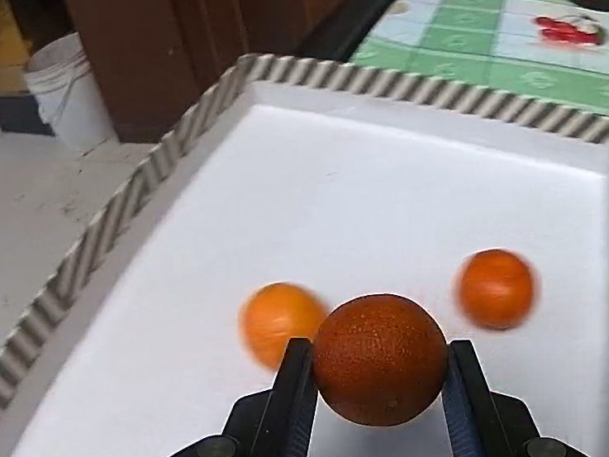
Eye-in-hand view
Width-wise, the dark orange-brown round fruit at (381, 353) comes in at 1.2 inches.
Between the white bucket and the dark orange-brown round fruit at (381, 353), the one that comes first in depth is the dark orange-brown round fruit.
